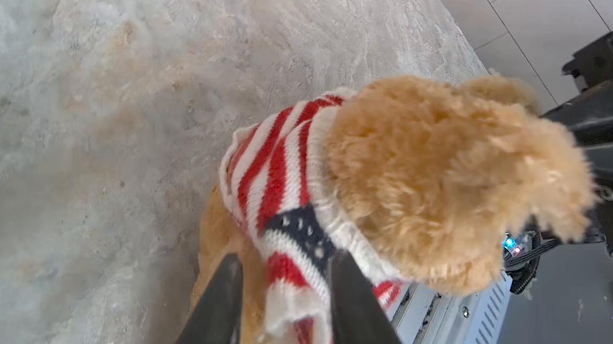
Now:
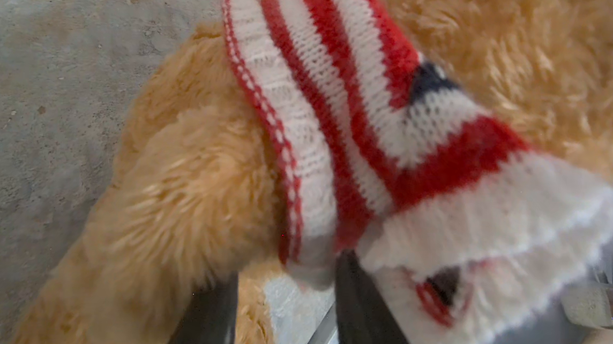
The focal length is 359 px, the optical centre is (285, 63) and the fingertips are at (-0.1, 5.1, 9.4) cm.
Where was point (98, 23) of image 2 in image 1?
[153, 111]
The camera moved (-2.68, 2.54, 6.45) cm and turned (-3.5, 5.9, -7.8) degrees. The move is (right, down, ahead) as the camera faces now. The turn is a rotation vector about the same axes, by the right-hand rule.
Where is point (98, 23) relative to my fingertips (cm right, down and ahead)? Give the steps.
Same point in image 1: (153, 111)
Lens distortion: small, but non-square pixels can throw off triangulation
Depth by eye ≈ 22.3 cm
Right of the camera ≈ -11.6 cm
Down from the camera ≈ -2.3 cm
From the fingertips = (right, down, depth) - fingertips = (-11.6, -2.3, 22.3) - (-0.1, 5.1, 9.4) = (-11.5, -7.4, 12.9) cm
Is that point where the fingertips would close? no
